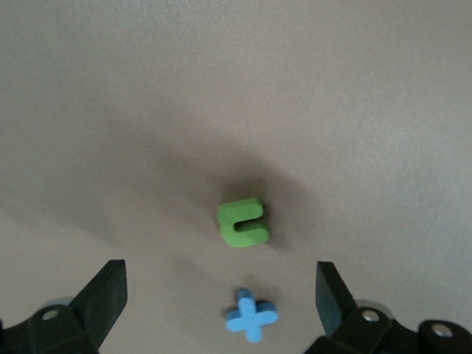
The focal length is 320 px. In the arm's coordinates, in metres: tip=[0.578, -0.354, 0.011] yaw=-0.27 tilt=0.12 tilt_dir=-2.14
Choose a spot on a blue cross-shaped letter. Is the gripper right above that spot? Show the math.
Blue cross-shaped letter: at (251, 316)
Going straight down, the gripper lands at: (224, 261)
Error right in the picture ≈ 0.016 m
Error up in the picture ≈ -0.031 m
Picture right, in the arm's axes = (cos(yaw), sin(yaw)) = (cos(-0.27), sin(-0.27)) = (0.964, -0.267)
Picture up, in the arm's axes = (-sin(yaw), cos(yaw)) = (0.267, 0.964)
Move = error right × picture right + error up × picture up = 0.016 × (0.964, -0.267) + (-0.031) × (0.267, 0.964) = (0.007, -0.034) m
Goal = tip + move = (0.578, -0.354) + (0.007, -0.034) = (0.585, -0.388) m
Distance to move = √(0.007² + (-0.034)²) = 0.035 m
Lined up (within 0.02 m)? 0.035 ≥ 0.02, so no
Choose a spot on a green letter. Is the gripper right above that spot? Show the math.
Green letter: at (230, 227)
Going straight down, the gripper lands at: (224, 261)
Error right in the picture ≈ 0.005 m
Error up in the picture ≈ 0.024 m
Picture right, in the arm's axes = (cos(yaw), sin(yaw)) = (cos(-0.27), sin(-0.27)) = (0.964, -0.267)
Picture up, in the arm's axes = (-sin(yaw), cos(yaw)) = (0.267, 0.964)
Move = error right × picture right + error up × picture up = 0.005 × (0.964, -0.267) + 0.024 × (0.267, 0.964) = (0.011, 0.022) m
Goal = tip + move = (0.578, -0.354) + (0.011, 0.022) = (0.589, -0.332) m
Distance to move = √(0.011² + 0.022²) = 0.025 m
Lined up (within 0.02 m)? 0.025 ≥ 0.02, so no
